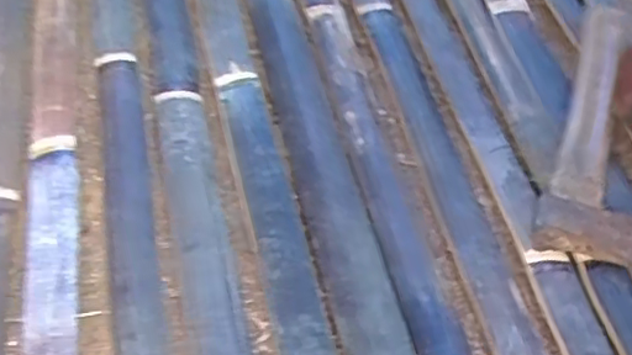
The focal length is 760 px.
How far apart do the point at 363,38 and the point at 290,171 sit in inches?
7.23

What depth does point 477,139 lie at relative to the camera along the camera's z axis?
611mm

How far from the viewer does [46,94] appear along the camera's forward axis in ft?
2.030

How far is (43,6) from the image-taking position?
699 millimetres

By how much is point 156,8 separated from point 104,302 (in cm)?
31.6

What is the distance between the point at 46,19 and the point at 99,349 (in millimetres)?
337

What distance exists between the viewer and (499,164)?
0.592 metres

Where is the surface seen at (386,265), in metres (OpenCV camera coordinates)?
(0.050, 0.062, 0.526)

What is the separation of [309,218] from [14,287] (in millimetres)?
208

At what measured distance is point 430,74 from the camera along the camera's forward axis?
2.204 ft

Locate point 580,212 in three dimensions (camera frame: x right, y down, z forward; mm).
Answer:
(189, 25, 535)

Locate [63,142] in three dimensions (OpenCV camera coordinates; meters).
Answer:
(-0.190, -0.026, 0.586)

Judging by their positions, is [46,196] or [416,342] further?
[46,196]

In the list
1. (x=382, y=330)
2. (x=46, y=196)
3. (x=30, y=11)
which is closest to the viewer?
(x=382, y=330)

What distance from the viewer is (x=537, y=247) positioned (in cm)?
53.5

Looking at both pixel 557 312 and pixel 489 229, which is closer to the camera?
pixel 557 312

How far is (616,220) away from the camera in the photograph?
0.535 meters

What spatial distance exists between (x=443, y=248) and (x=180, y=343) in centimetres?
19.8

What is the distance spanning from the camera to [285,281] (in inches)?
20.32

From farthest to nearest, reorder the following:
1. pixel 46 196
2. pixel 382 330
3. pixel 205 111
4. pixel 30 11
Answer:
pixel 30 11 > pixel 205 111 > pixel 46 196 > pixel 382 330

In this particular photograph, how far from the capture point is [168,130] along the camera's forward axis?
0.602 meters

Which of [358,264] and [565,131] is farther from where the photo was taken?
[565,131]

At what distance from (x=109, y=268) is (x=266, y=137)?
6.25 inches
